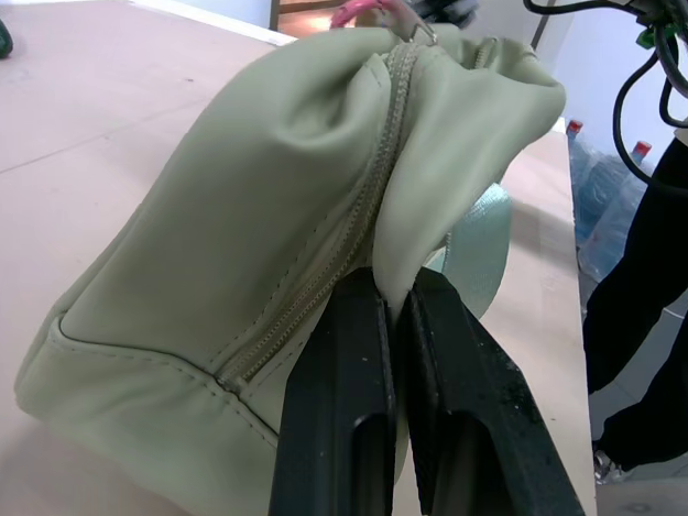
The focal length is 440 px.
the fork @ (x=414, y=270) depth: Not in the image
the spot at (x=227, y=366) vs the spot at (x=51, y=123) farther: The spot at (x=51, y=123)
